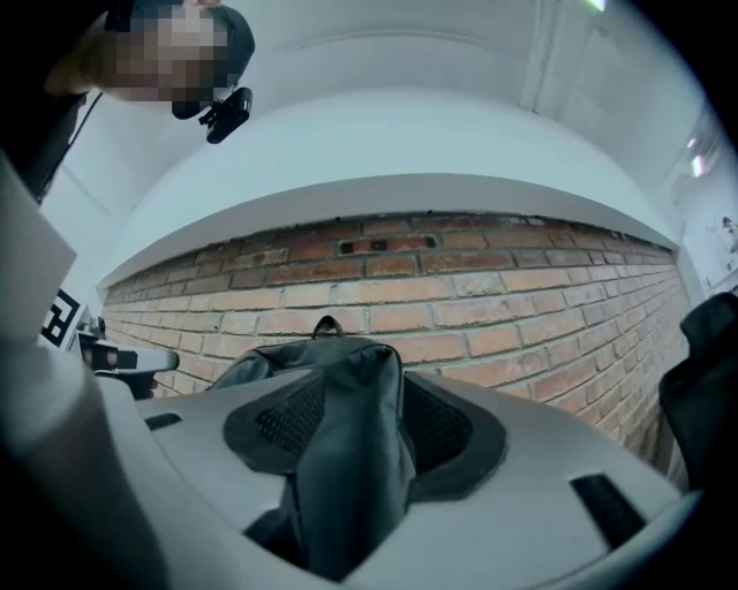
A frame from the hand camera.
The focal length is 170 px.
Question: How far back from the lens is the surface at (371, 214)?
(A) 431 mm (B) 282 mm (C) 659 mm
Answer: (A) 431 mm

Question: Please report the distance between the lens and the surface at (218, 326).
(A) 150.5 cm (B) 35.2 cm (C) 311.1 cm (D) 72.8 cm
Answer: (B) 35.2 cm

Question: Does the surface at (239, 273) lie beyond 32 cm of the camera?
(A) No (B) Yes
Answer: (B) Yes

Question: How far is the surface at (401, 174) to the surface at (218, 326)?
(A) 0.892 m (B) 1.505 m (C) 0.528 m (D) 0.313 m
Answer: (C) 0.528 m

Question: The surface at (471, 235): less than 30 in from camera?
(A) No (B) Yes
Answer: (B) Yes

